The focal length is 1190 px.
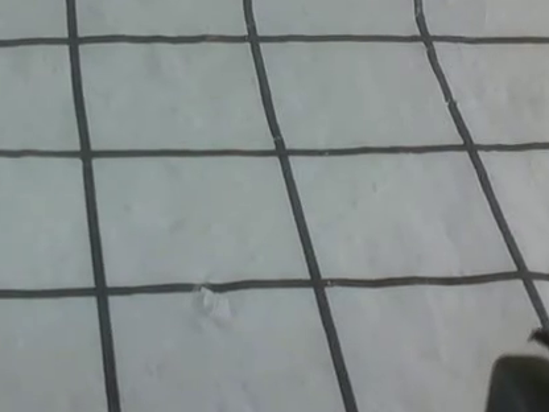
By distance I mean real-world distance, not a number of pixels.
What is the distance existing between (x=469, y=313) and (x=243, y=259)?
0.169 ft

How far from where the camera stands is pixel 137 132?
0.292 meters

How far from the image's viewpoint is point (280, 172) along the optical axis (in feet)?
0.961

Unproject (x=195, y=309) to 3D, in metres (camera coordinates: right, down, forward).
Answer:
(-0.017, 0.023, 0.261)

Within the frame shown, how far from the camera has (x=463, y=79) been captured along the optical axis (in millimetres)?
330

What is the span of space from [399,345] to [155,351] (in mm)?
54

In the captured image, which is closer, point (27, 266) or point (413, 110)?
point (27, 266)

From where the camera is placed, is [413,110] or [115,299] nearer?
[115,299]

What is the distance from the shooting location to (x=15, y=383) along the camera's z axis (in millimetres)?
239

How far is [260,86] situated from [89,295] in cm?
8.3

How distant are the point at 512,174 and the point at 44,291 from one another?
0.407 ft

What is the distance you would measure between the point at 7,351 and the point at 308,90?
11.3 cm

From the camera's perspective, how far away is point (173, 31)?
320mm

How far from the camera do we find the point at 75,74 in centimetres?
30.2

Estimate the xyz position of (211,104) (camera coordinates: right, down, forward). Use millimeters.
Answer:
(-16, -26, 304)

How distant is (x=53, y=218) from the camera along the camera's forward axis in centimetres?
26.9

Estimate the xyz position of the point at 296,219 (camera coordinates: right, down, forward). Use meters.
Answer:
(0.005, 0.003, 0.284)

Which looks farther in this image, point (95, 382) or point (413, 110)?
point (413, 110)

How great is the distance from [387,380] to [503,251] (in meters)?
0.051

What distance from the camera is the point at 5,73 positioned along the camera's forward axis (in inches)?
11.67

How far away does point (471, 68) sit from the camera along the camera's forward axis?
1.097 feet
